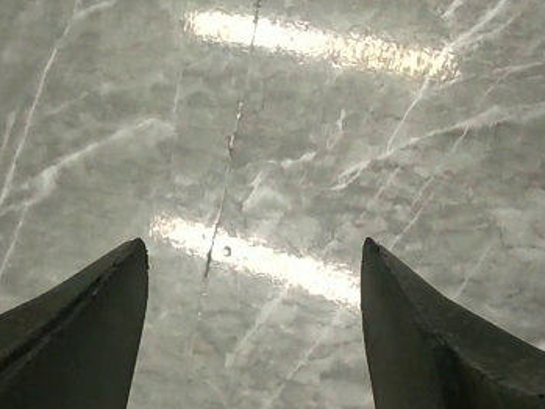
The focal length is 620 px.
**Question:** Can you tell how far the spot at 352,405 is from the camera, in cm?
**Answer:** Its depth is about 29.6 cm.

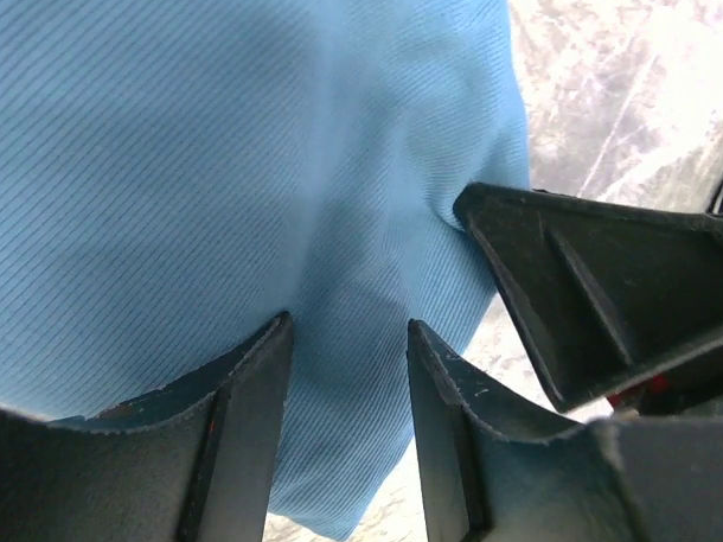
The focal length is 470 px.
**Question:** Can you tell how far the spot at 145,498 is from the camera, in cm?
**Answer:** Its depth is about 5.7 cm.

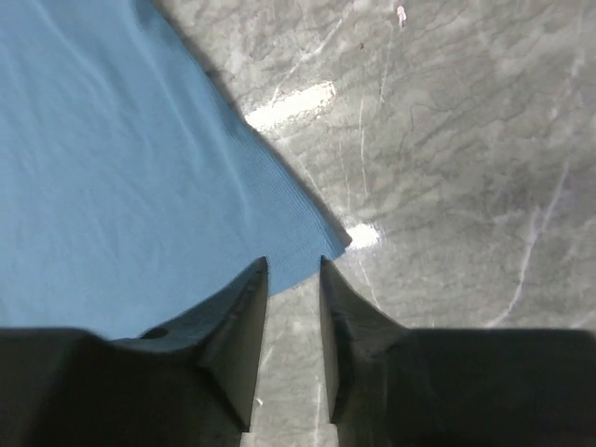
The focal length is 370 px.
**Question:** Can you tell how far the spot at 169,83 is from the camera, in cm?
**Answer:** Its depth is about 21.6 cm.

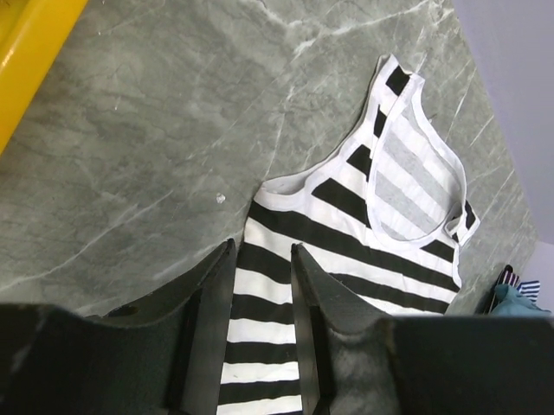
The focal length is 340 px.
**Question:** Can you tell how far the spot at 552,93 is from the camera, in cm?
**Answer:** Its depth is about 36.9 cm.

